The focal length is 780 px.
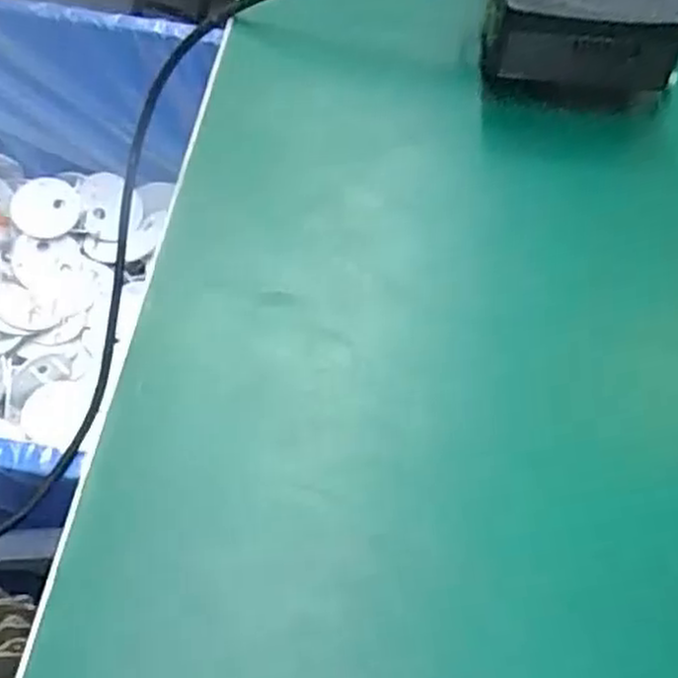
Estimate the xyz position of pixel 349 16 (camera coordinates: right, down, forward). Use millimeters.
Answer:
(5, -147, 360)

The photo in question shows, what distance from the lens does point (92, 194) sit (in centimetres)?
72.7

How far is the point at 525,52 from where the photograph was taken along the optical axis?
32.9 centimetres

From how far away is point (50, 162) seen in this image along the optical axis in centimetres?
71.5

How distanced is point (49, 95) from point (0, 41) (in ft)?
0.18

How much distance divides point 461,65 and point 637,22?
7.4cm

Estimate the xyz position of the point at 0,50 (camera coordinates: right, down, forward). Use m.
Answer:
(-0.282, -0.240, 0.642)

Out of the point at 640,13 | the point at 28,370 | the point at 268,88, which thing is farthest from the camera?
the point at 28,370

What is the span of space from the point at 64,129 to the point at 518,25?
0.49 meters

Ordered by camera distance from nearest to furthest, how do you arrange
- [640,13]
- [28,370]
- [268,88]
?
1. [640,13]
2. [268,88]
3. [28,370]

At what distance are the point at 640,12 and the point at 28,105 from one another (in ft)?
1.74

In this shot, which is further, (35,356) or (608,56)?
(35,356)

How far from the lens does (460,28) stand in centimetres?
35.7

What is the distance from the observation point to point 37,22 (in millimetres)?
626

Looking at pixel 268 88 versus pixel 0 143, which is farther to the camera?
pixel 0 143

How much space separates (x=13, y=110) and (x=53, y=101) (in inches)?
1.46

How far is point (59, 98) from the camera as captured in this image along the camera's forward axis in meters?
0.67

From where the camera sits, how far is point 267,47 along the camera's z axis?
1.204ft

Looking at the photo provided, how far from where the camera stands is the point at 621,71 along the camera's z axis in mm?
332

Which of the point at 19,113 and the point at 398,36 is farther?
the point at 19,113

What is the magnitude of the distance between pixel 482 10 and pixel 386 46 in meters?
0.04

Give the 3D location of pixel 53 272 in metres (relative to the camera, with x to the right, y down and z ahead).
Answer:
(-0.269, -0.062, 0.725)

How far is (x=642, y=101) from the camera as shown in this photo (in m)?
0.35
